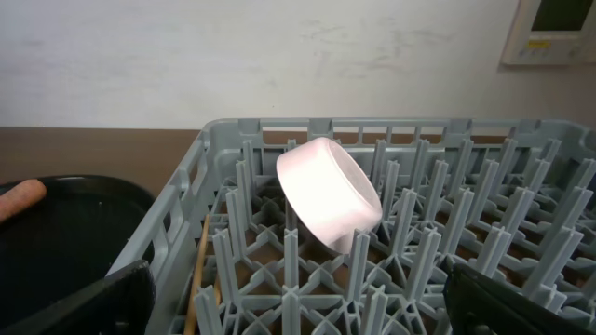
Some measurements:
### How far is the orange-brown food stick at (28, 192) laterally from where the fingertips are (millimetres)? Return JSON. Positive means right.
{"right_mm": -344}

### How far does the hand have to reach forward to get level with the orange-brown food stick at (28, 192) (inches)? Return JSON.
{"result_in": 10}

